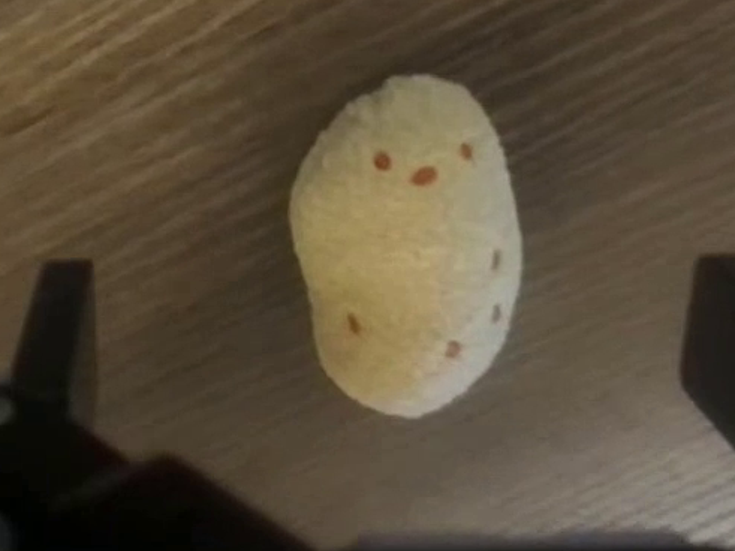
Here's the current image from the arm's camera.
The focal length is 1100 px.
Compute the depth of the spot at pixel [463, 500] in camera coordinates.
The spot at pixel [463, 500] sits about 244 millimetres away.
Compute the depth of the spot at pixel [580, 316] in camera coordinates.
The spot at pixel [580, 316] sits about 232 millimetres away.
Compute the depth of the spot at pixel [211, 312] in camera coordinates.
The spot at pixel [211, 312] sits about 229 millimetres away.
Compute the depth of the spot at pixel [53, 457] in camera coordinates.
The spot at pixel [53, 457] sits about 104 millimetres away.
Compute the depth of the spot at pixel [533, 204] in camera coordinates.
The spot at pixel [533, 204] sits about 226 millimetres away.
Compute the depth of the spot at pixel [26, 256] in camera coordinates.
The spot at pixel [26, 256] sits about 222 millimetres away.
